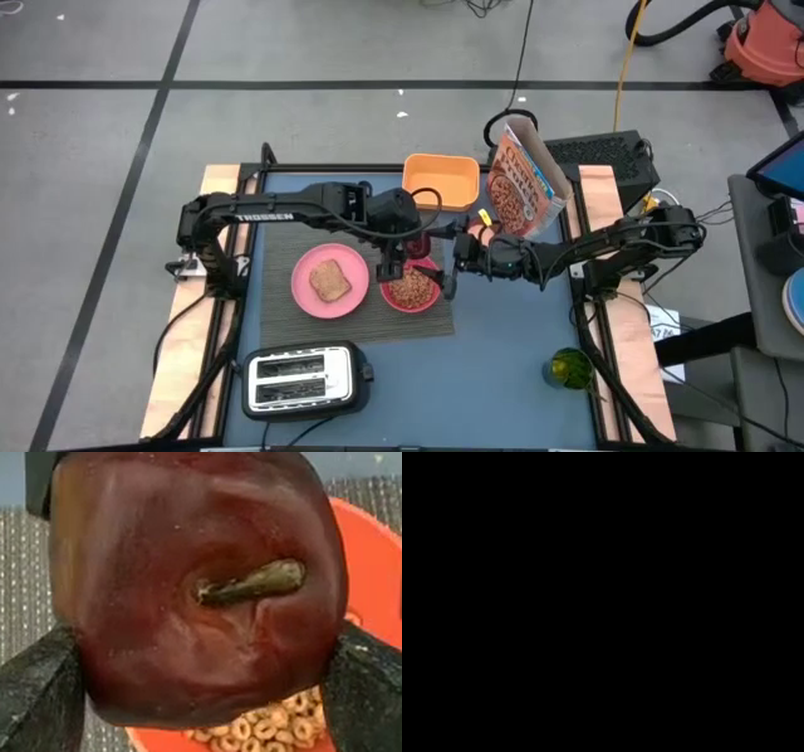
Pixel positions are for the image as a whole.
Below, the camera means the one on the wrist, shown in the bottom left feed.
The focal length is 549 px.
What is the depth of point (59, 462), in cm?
10.2
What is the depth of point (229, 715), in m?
0.10
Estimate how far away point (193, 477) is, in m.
0.09
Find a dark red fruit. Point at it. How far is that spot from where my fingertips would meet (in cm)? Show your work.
Where the fingertips would meet: pixel (216, 646), depth: about 11.0 cm
Dark red fruit: pixel (195, 580), depth: about 8.9 cm
Forward = object depth - fingertip depth = 8.9 - 11.0 = -2.1 cm
Right of the fingertips: about -0.5 cm
Down from the fingertips: about -1.4 cm
Distance = sqrt(forward^2 + right^2 + down^2) = sqrt((-2.1)^2 + (-0.5)^2 + (-1.4)^2) = 2.6 cm
